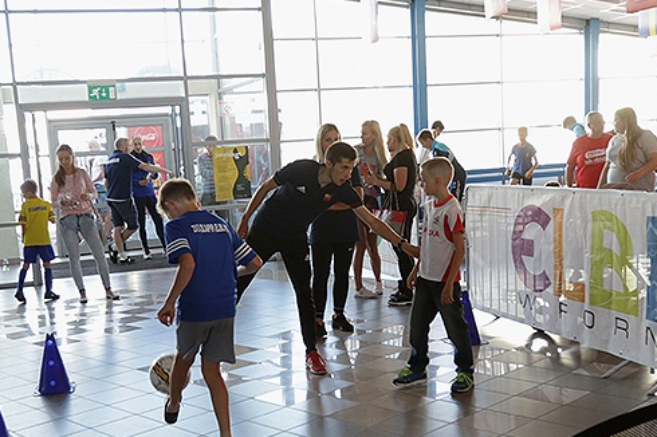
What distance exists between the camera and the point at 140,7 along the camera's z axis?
14372 millimetres

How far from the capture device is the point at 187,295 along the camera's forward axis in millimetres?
4425

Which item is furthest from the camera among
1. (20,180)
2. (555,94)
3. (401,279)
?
(555,94)

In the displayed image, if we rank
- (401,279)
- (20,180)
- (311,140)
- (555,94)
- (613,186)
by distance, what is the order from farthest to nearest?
1. (555,94)
2. (311,140)
3. (20,180)
4. (401,279)
5. (613,186)

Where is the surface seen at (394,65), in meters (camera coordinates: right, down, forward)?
(1.55, -3.60, 20.20)

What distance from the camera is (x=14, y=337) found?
829cm

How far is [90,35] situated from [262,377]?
9.58 meters

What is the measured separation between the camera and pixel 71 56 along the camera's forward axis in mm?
13943

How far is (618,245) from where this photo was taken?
5889 millimetres

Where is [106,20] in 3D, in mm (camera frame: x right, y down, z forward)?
(-3747, -3317, 14194)

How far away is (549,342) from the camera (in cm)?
694

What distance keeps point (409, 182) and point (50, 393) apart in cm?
415

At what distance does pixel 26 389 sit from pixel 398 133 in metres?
4.38

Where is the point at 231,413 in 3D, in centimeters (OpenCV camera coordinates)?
(-64, 129, 539)

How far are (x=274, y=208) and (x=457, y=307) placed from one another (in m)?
1.57

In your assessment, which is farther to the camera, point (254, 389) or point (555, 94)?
point (555, 94)

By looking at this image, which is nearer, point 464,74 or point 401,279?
point 401,279

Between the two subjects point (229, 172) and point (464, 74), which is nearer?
point (229, 172)

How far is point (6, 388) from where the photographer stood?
20.6 feet

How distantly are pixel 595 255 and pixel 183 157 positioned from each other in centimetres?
947

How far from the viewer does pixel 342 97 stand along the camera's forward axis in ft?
64.2

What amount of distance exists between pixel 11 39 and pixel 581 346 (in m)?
10.6

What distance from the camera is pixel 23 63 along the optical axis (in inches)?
536
